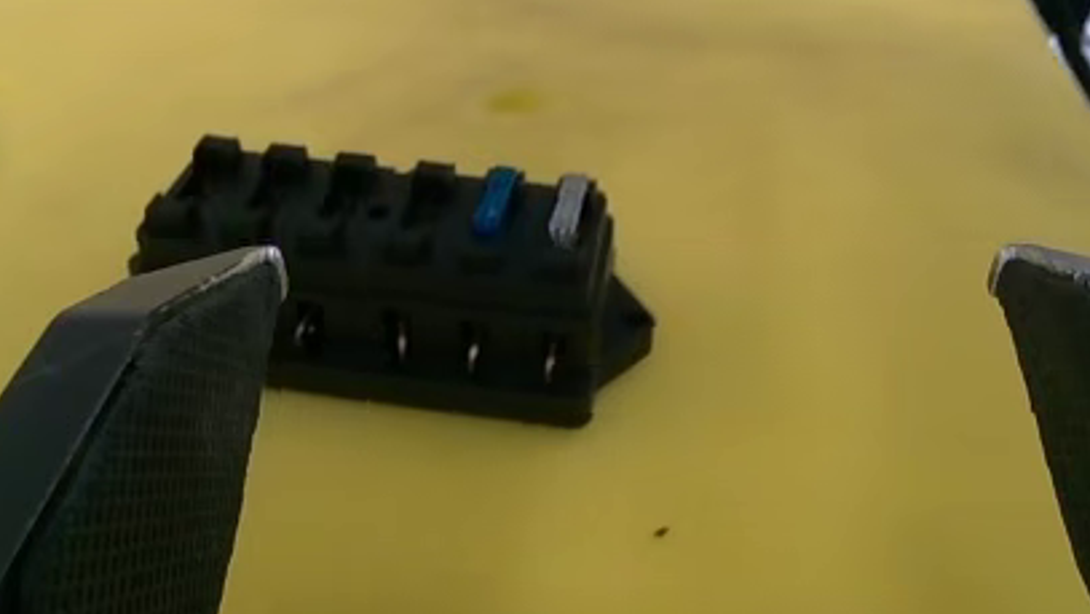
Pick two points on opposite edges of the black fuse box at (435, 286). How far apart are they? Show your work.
Physical size ≈ 9.9 cm
Endpoints: (138, 253), (644, 310)
Apparent size = √((644 - 138)² + (310 - 253)²) = 509 px
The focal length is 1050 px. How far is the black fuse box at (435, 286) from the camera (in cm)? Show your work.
Depth = focal length × physical size / apparent size = 1050 × 9.9 / 509 = 20.4 cm
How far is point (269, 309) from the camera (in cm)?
9.7
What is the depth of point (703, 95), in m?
0.31
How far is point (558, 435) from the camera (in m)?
0.20
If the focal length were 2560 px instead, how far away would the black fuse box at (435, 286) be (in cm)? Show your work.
Depth = focal length × physical size / apparent size = 2560 × 9.9 / 509 = 49.8 cm
